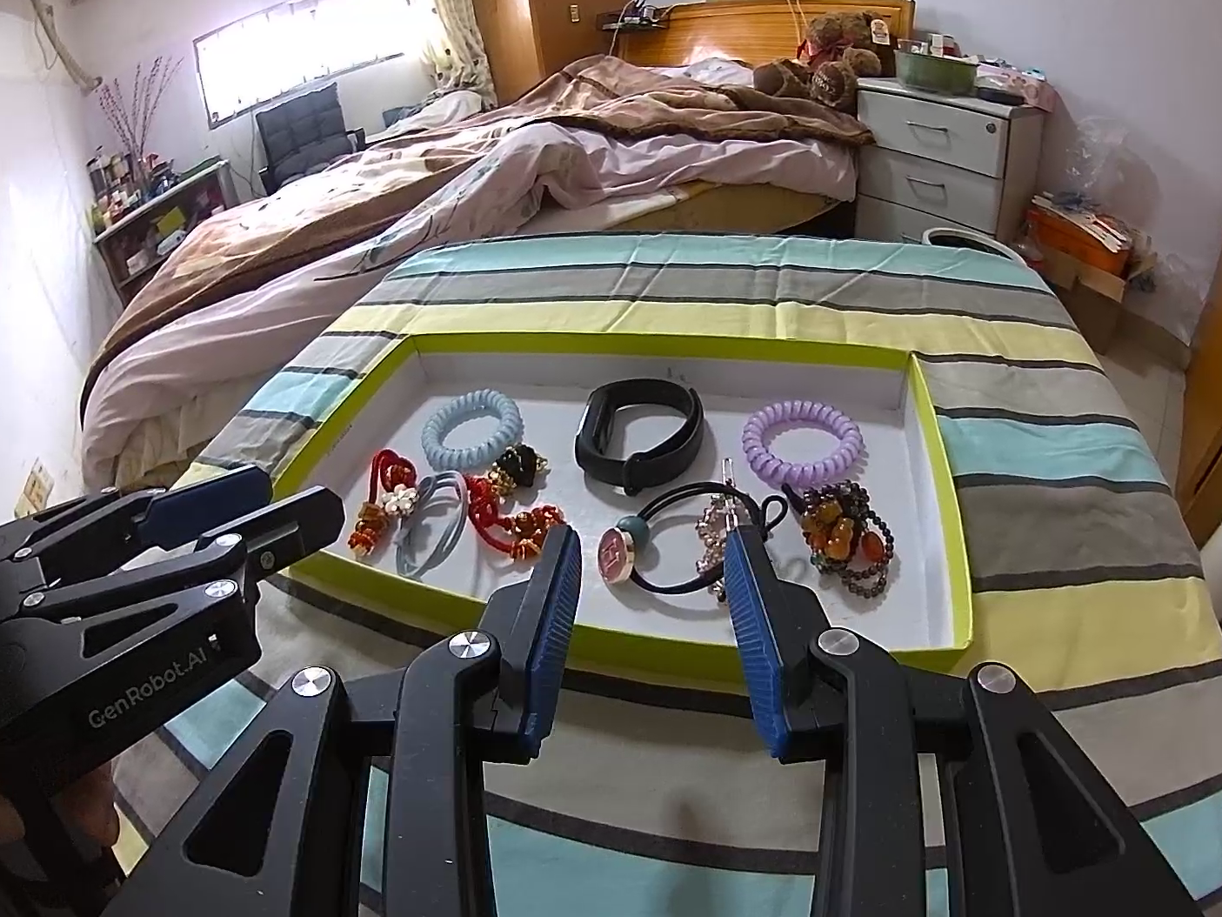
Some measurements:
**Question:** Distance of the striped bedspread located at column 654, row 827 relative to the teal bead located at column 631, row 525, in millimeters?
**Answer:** ~110 millimeters.

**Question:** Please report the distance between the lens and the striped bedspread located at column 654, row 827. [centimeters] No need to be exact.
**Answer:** ~12 centimeters.

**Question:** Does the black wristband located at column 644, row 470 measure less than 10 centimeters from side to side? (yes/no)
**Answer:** Yes.

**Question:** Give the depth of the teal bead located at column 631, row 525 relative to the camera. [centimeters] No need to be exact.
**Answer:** ~20 centimeters.

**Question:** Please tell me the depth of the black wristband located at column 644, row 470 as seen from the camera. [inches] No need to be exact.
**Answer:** ~9 inches.

